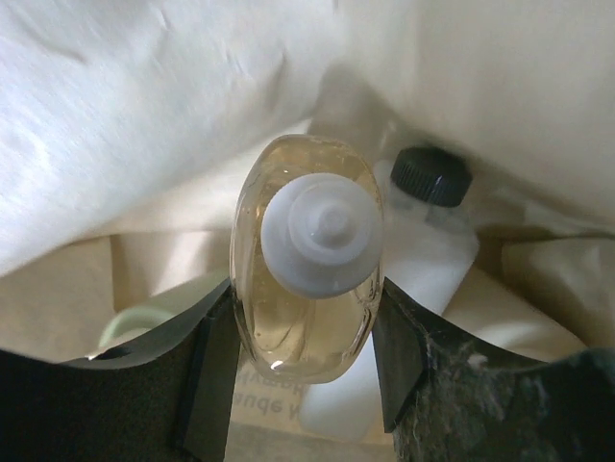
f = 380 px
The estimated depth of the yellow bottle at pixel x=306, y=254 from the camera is 8.6cm.
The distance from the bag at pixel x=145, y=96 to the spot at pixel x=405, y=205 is 10.3cm.
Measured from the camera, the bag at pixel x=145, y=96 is 10.9cm away.
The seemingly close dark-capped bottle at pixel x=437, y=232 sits 15.2cm from the camera.
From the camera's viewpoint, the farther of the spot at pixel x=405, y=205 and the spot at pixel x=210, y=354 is the spot at pixel x=405, y=205.
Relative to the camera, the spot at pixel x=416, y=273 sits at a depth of 15.1cm.
